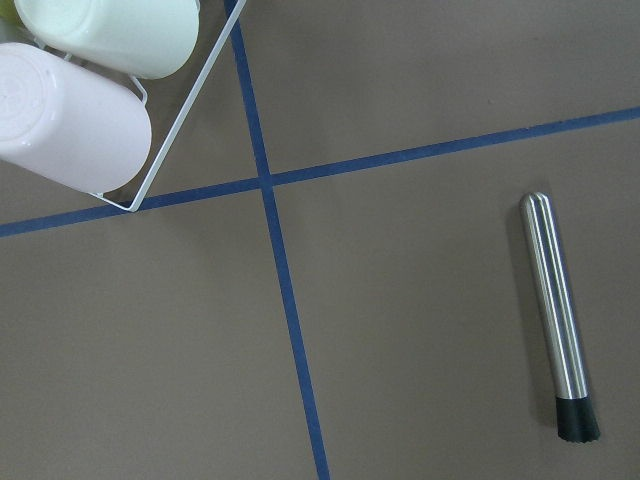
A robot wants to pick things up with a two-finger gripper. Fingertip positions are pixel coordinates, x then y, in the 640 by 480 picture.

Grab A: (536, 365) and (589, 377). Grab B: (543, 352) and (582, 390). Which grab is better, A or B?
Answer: A

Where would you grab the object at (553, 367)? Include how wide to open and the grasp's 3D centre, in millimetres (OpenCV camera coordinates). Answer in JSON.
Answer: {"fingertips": [[529, 342], [592, 339]], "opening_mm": 56, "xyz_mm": [205, 84, 397]}

